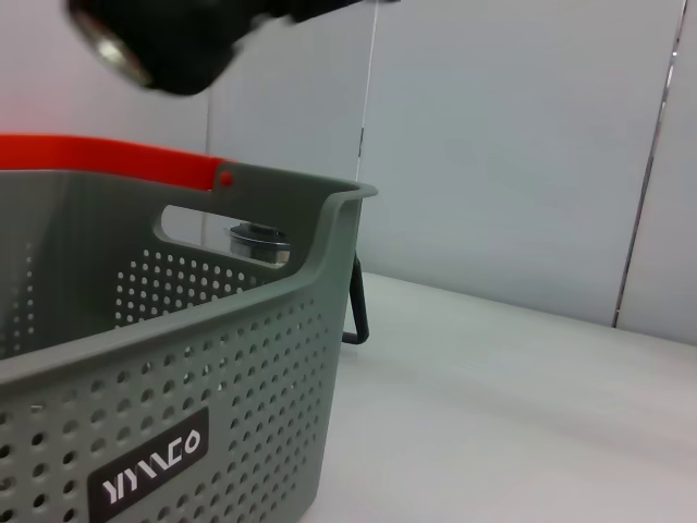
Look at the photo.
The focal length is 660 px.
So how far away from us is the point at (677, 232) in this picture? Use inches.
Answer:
31.5 in, roughly.
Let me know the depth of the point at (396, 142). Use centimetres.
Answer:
Its depth is about 94.0 cm.
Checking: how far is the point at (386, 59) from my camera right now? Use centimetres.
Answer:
Close to 92.6 cm.
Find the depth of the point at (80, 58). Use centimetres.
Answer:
Estimated at 48.6 cm.
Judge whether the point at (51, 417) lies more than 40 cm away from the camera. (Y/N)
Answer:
N.
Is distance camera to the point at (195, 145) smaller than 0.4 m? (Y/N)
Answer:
N.
